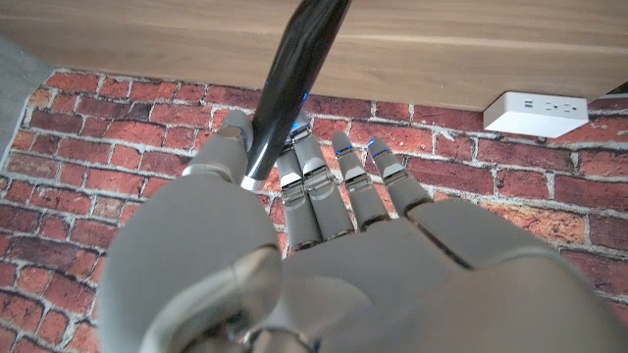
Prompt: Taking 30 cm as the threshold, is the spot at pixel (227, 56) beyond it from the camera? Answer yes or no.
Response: Yes.

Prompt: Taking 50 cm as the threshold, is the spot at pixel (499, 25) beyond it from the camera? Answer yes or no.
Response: No.

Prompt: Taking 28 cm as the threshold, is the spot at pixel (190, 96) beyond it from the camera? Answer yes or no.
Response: Yes.

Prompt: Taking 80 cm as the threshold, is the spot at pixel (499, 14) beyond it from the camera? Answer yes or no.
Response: No.

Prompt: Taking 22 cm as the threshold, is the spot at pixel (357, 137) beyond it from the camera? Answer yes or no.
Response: Yes.

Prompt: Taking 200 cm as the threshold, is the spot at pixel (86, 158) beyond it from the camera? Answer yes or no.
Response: No.

